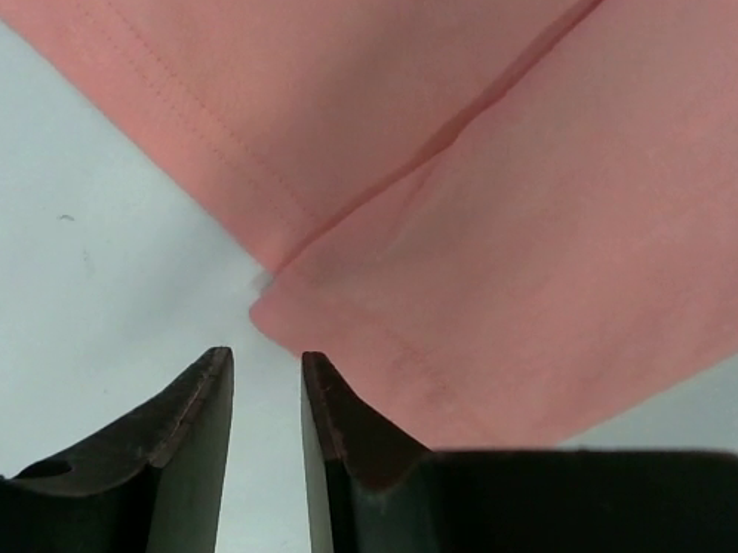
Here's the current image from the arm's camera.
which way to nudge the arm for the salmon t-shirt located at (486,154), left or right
Right.

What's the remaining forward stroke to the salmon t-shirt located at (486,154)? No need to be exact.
Roughly 0.04 meters.

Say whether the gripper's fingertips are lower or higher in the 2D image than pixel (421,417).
Higher.

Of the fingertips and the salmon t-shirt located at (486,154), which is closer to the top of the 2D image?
The salmon t-shirt located at (486,154).

